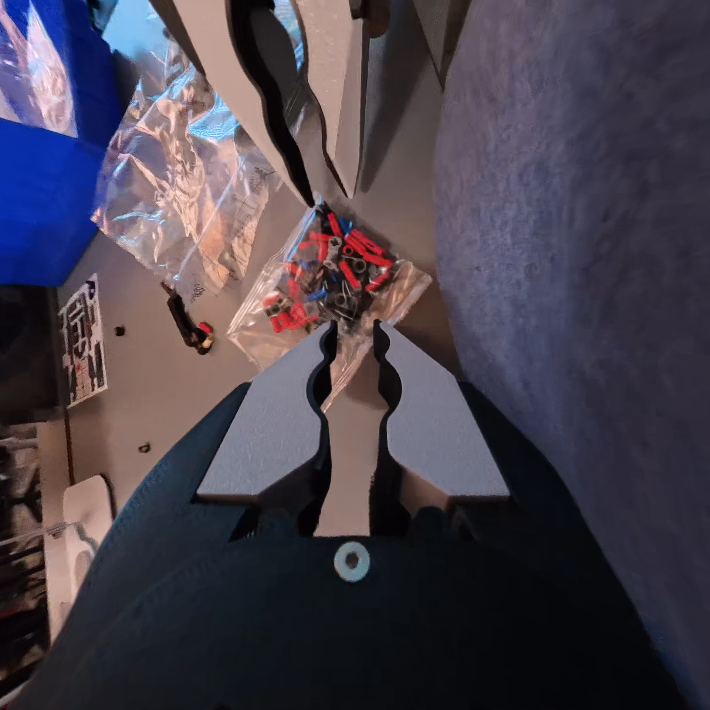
Which is at less depth: the bag at pixel (330, 276) or point (118, 136)? Answer: the bag at pixel (330, 276)
Which is at less depth: point (535, 423) or point (196, 588)? Answer: point (196, 588)
Which is at less depth: point (259, 253) or point (339, 69)? Answer: point (339, 69)
Which is at less depth: point (215, 301) or point (522, 82)? Answer: point (522, 82)
how far away is the bag at pixel (330, 276) from point (522, 82)
Give it in cm. Answer: 11.2 centimeters
